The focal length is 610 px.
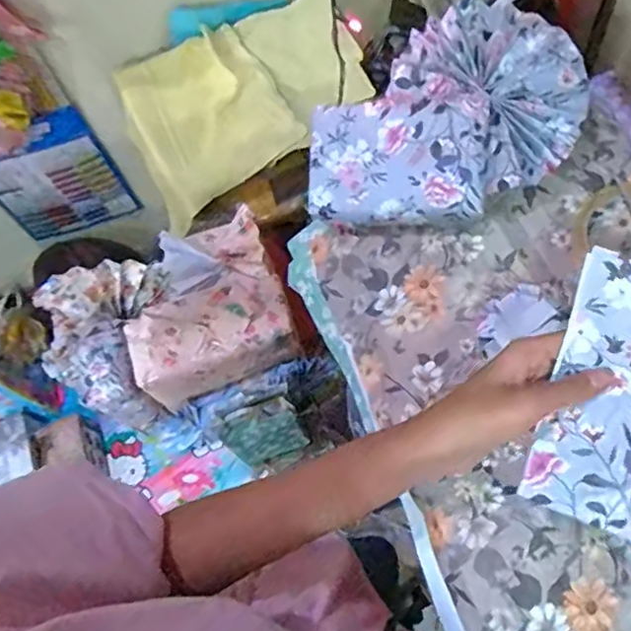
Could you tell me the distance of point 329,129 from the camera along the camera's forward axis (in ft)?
1.741

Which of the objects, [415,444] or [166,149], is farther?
[166,149]

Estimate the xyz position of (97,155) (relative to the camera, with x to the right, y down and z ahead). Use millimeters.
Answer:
(-432, -322, 1276)

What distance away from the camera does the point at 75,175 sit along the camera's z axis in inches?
51.30

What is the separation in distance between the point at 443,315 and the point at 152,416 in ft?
1.801

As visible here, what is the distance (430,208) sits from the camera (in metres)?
0.500

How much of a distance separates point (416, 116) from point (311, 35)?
0.605 metres

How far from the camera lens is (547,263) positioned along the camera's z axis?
49.9 cm

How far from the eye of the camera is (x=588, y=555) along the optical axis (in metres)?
0.409

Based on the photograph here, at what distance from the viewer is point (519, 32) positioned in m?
0.496

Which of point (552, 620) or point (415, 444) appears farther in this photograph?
point (552, 620)

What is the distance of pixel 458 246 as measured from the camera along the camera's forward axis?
52.1 cm

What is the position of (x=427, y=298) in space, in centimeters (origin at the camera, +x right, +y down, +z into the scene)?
(9.6, -1.5, 51.3)

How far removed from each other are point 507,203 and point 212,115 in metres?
0.686

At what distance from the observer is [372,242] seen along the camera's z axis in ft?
1.810

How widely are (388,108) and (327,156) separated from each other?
66 millimetres

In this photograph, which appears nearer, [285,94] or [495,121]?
[495,121]

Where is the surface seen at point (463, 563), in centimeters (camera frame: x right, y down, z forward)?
(11.0, 18.2, 44.0)

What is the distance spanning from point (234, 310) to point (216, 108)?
46.0 cm

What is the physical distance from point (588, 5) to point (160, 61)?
79.0cm

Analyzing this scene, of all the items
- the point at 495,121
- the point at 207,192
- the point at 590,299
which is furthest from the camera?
the point at 207,192

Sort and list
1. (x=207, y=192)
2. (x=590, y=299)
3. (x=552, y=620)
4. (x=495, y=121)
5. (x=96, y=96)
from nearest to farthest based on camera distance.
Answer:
(x=590, y=299) → (x=552, y=620) → (x=495, y=121) → (x=207, y=192) → (x=96, y=96)

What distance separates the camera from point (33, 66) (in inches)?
42.45
